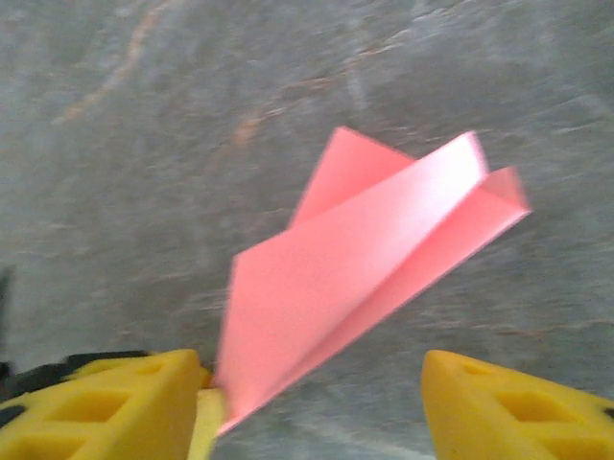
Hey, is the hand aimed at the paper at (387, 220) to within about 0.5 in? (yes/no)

no

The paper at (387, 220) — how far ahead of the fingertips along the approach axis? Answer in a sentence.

The fingertips would draw level with the paper at (387, 220) after a forward move of 2.4 in.

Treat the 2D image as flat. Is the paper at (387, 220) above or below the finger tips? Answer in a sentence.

In the 2D image, the paper at (387, 220) is above the finger tips.

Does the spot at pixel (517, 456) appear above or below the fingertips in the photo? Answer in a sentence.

The spot at pixel (517, 456) appears below the fingertips in the photo.

